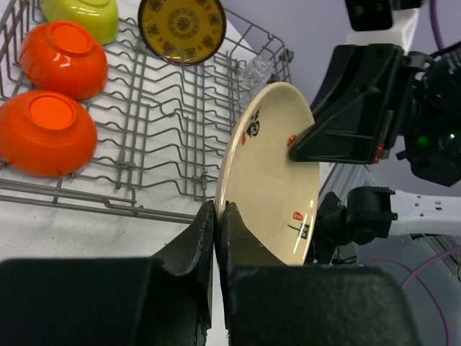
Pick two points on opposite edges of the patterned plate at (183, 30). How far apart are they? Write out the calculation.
True size ~ 14.5 cm
Edge pixels: (140, 32), (225, 32)
Apparent size = 225 - 140 = 85 px
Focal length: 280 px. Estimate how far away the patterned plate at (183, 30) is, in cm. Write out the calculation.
Depth = focal length * true size / apparent size = 280 * 14.5 / 85 = 47.8 cm
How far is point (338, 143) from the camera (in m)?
0.238
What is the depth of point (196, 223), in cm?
11.1
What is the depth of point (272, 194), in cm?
21.6
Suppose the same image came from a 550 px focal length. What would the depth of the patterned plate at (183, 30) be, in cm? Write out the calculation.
Depth = focal length * true size / apparent size = 550 * 14.5 / 85 = 93.8 cm
